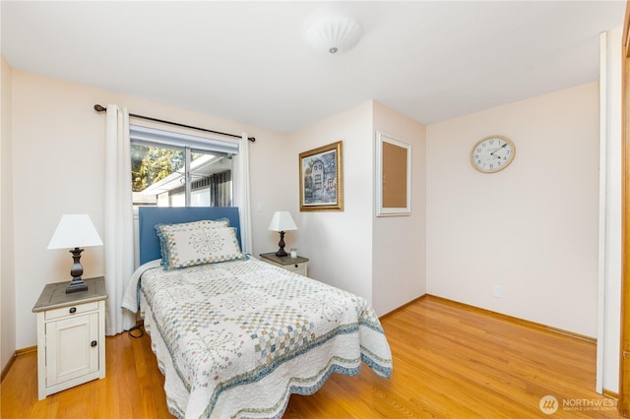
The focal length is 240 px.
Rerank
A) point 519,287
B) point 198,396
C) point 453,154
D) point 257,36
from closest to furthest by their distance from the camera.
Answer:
1. point 198,396
2. point 257,36
3. point 519,287
4. point 453,154

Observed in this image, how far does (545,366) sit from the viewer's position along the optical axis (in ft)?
6.12

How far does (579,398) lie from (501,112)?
255 cm

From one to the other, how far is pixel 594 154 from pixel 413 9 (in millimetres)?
2156

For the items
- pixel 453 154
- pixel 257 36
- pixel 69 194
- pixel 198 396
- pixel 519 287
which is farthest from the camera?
pixel 453 154

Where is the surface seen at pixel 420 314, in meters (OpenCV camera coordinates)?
(1.22, 1.21, 2.83)

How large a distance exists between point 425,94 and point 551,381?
8.25 ft

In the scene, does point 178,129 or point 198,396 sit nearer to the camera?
point 198,396

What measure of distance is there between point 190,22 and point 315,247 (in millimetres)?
2525

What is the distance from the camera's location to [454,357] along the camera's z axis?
6.54 feet

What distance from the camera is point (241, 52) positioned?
1.76 metres

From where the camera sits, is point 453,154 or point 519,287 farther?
point 453,154

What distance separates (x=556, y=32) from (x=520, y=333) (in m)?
2.50

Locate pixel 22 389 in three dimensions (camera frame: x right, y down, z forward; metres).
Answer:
(-1.92, 1.19, 1.61)

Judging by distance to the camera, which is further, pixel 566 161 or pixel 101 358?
pixel 566 161

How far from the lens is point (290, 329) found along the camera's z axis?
49.9 inches

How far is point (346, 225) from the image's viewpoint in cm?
282

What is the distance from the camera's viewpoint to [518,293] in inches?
102

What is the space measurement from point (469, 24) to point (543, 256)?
7.52ft

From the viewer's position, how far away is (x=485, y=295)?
2.82 metres

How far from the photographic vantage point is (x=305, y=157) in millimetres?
3338

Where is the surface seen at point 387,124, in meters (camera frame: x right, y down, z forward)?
(0.81, -0.95, 2.72)

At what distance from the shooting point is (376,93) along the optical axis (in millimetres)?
2406
